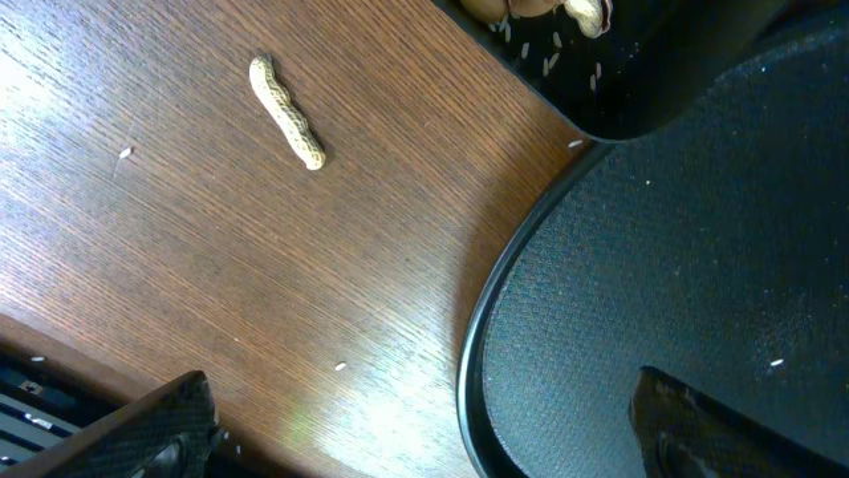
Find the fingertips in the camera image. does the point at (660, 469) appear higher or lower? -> lower
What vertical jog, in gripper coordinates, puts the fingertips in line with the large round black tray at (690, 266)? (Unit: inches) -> down 1.3 in
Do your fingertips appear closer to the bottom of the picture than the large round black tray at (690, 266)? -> yes
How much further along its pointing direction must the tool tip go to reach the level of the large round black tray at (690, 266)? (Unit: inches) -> about 4.6 in
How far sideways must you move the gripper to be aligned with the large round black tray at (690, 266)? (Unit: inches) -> right 5.2 in
